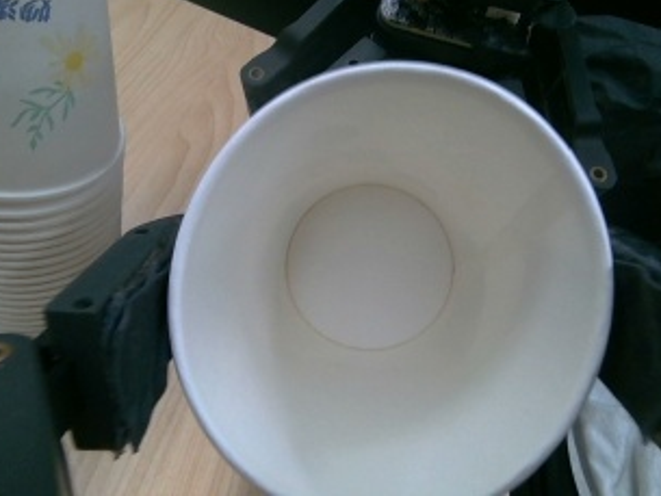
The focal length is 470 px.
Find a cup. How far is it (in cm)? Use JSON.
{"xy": [373, 269], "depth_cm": 12.3}
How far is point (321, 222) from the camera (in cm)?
12.2
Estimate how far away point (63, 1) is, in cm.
12.2
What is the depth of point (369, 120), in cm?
8.9
